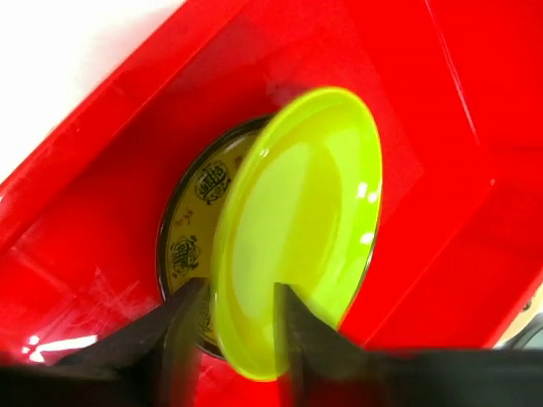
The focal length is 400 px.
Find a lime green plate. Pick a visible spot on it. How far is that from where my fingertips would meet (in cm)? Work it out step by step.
Where the fingertips would meet: at (237, 289), depth ~ 14.9 cm
Lime green plate: at (299, 216), depth ~ 21.4 cm
Forward = object depth - fingertip depth = 21.4 - 14.9 = 6.5 cm
Right of the fingertips ~ 3.1 cm
Down from the fingertips ~ -3.2 cm
Distance = sqrt(forward**2 + right**2 + down**2) = sqrt(6.5**2 + 3.1**2 + (-3.2)**2) = 7.9 cm
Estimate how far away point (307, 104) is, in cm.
17.5
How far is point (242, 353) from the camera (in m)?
0.19
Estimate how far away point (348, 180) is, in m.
0.22
